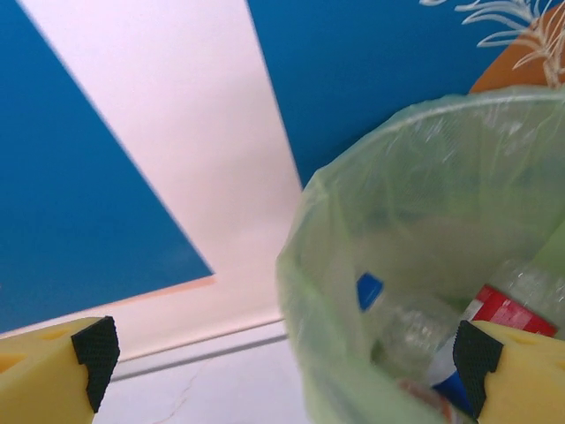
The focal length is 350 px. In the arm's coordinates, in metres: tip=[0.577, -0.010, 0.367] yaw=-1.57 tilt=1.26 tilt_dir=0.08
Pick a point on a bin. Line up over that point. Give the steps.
Bin: pixel (415, 213)
Where the gripper would land: (326, 409)
Offset right in the image ≈ 0.083 m
Offset up in the image ≈ 0.182 m
Image right, in the arm's axes = (cos(yaw), sin(yaw)) = (cos(-1.57), sin(-1.57)) = (0.001, -1.000)
Image up, in the arm's axes = (-sin(yaw), cos(yaw)) = (1.000, 0.001)
Move = offset right × image right + offset up × image up = 0.083 × (0.001, -1.000) + 0.182 × (1.000, 0.001) = (0.182, -0.083) m
Goal = tip + move = (0.577, -0.010) + (0.182, -0.083) = (0.759, -0.093) m
Distance to move = √(0.182² + (-0.083)²) = 0.200 m
Lined up to begin with (within 0.02 m)? 0.200 ≥ 0.02, so no
